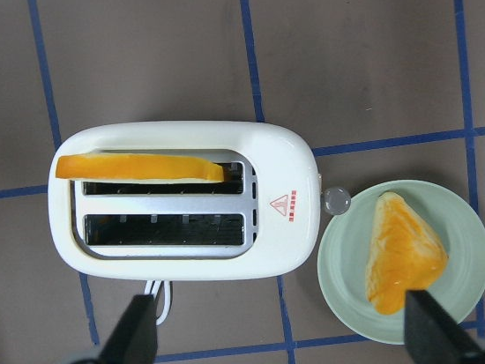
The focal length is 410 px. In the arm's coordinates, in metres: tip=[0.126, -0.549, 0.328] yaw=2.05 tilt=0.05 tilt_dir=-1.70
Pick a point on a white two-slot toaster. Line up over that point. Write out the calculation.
White two-slot toaster: at (248, 226)
Going straight down, the gripper lands at: (271, 213)
Error right in the image ≈ -0.019 m
Error up in the image ≈ -0.012 m
Image right, in the arm's axes = (cos(yaw), sin(yaw)) = (cos(2.05), sin(2.05)) = (-0.461, 0.887)
Image up, in the arm's axes = (-sin(yaw), cos(yaw)) = (-0.887, -0.461)
Move = error right × image right + error up × image up = -0.019 × (-0.461, 0.887) + (-0.012) × (-0.887, -0.461) = (0.019, -0.011) m
Goal = tip + move = (0.126, -0.549) + (0.019, -0.011) = (0.145, -0.560) m
Distance to move = √(0.019² + (-0.011)²) = 0.022 m
Lined up before the move (within 0.02 m)? 0.022 ≥ 0.02, so no
